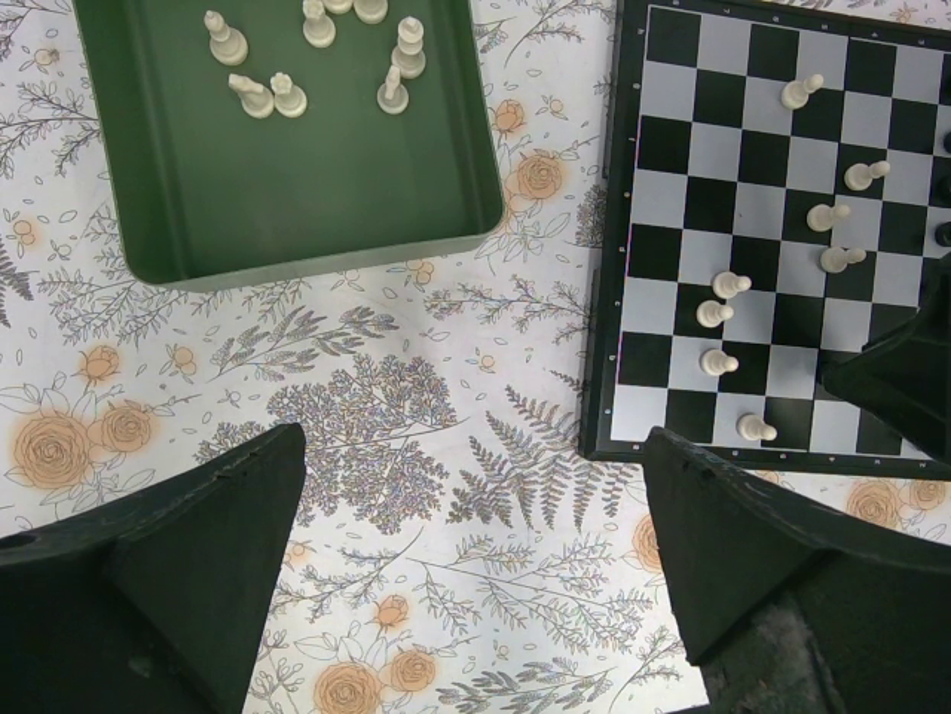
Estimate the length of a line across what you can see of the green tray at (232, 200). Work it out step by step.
Real span ≈ 18.8 cm
Edge pixels: (107, 150), (482, 93)
Apparent span = sqrt((482 - 107)^2 + (150 - 93)^2) = 379 px
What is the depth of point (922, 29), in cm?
35.6
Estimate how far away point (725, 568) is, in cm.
9.9
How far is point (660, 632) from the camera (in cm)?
36.9
